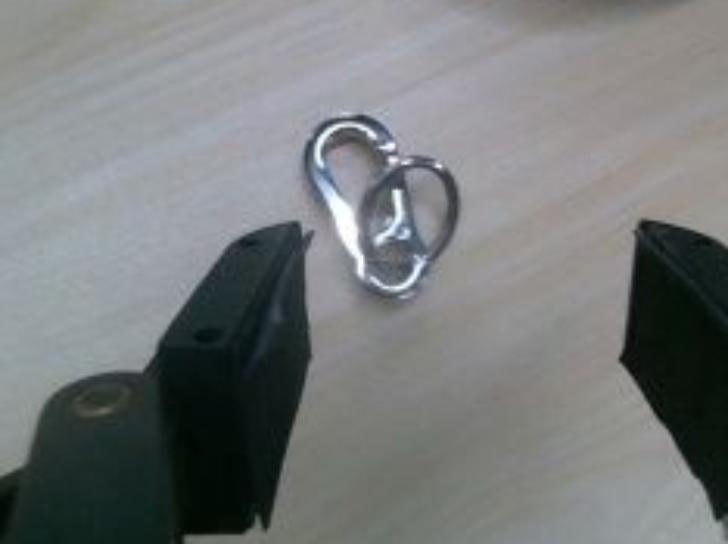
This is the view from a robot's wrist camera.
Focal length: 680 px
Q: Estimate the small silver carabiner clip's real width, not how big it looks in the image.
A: 3.2 cm
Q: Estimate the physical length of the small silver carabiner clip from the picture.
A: 4.5 cm
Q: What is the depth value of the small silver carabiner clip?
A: 17.0 cm
